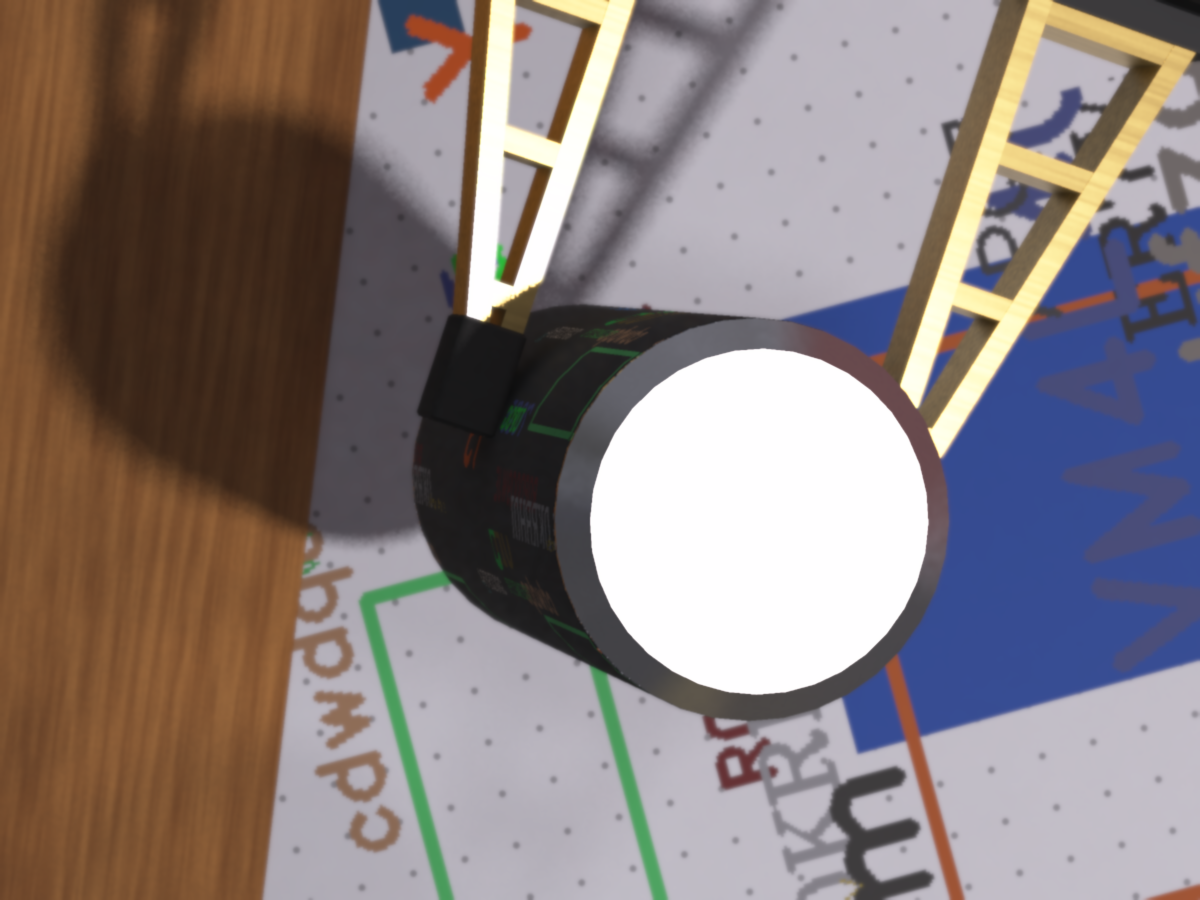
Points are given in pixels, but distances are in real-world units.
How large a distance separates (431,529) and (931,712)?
17.8 centimetres

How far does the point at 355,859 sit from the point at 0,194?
13.9 cm

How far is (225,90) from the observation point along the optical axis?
2.924ft

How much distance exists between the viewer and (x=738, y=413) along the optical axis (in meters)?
0.62

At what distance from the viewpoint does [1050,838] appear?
88.7cm

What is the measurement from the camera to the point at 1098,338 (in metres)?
0.89

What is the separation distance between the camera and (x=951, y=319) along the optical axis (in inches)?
35.14

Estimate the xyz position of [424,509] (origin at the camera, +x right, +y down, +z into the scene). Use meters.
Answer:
(-0.027, 0.009, 0.739)

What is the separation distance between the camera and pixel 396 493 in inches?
34.97

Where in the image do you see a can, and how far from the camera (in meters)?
(695, 507), 0.625 meters

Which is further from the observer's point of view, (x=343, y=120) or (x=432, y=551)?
(x=343, y=120)

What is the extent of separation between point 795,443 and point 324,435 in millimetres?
272

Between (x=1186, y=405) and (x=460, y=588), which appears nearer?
(x=460, y=588)

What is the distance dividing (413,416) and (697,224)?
6.4 cm

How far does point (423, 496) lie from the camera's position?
2.423 feet

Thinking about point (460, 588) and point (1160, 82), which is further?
point (460, 588)

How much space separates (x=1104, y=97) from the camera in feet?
2.94

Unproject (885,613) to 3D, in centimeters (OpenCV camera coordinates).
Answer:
(3.7, 2.1, 63.0)
